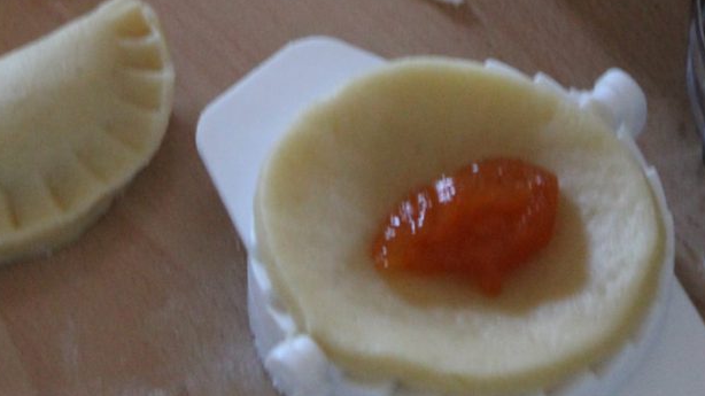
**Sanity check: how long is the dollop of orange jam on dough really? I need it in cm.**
Maybe 4.4cm.

